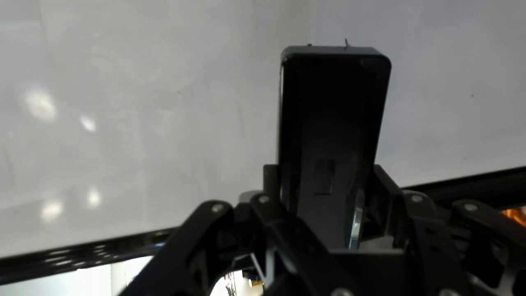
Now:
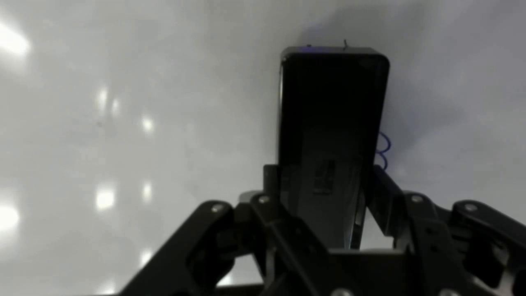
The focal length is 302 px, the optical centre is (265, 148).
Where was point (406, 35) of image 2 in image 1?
[376, 21]
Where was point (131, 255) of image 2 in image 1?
[191, 191]
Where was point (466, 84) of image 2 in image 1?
[412, 52]
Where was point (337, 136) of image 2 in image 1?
moved
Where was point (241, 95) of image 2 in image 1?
[273, 65]
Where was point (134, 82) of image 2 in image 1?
[202, 58]
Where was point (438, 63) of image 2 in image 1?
[395, 39]
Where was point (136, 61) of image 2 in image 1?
[204, 43]
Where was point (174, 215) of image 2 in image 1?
[224, 156]
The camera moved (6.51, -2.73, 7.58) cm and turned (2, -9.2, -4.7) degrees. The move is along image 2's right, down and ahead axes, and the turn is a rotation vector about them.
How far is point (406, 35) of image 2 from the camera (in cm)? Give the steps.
Same point in image 1: (376, 21)
Lens distortion: small
With the camera's turn undone = (376, 21) rotated by (-2, 9.2, 4.7) degrees = (444, 36)
Shift in x = 444 − 406 = 38 px
Pixels from centre = 444 − 265 = 179 px
Depth = (focal length × move right − pixels from centre × move ahead) / shift = (302 × 6.51 − 179 × 7.58) / 38 = (1966.02 − 1356.82) / 38 = 609.2 / 38 = 16.0 cm
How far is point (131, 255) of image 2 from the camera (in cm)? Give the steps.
Same point in image 1: (191, 191)
Lens distortion: small
With the camera's turn undone = (191, 191) rotated by (-2, 9.2, 4.7) degrees = (237, 196)
Shift in x = 237 − 131 = 106 px
Pixels from centre = 237 − 265 = -28 px
Depth = (focal length × move right − pixels from centre × move ahead) / shift = (302 × 6.51 − (-28) × 7.58) / 106 = (1966.02 − (-212.24)) / 106 = 2178.26 / 106 = 20.5 cm
